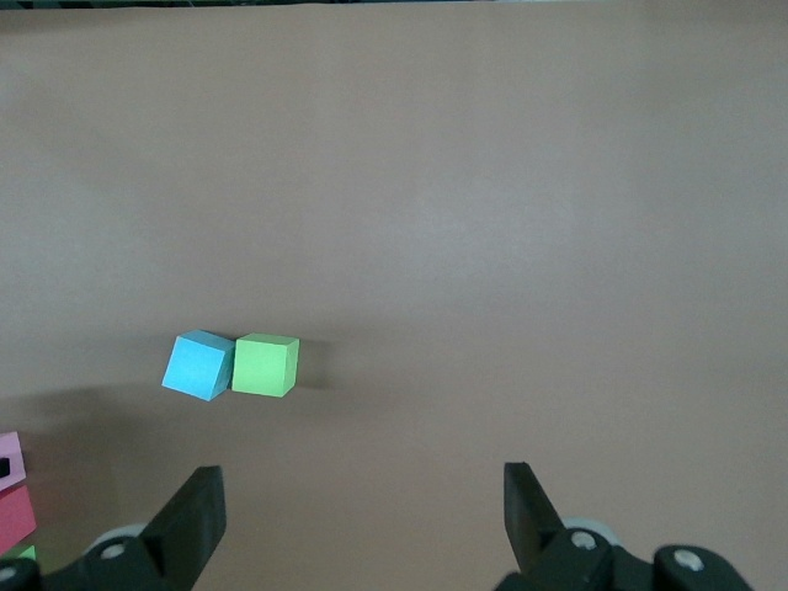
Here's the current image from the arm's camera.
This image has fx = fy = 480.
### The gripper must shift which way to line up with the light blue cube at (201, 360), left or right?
The answer is left.

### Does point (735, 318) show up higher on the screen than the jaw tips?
Yes.

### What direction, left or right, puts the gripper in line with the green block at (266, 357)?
I'm going with left.

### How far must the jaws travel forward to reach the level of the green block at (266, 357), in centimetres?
37.5 centimetres from the fingertips.

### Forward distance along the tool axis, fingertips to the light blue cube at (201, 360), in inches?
14.8 inches in the pointing direction.

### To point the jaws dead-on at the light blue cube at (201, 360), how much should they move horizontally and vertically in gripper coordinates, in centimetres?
The gripper should go 20.9 centimetres left and 5.6 centimetres down.

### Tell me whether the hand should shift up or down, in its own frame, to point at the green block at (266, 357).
To aim directly at the green block at (266, 357), the end effector must shift, in its own frame, down.

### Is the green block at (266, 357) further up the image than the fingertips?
Yes.

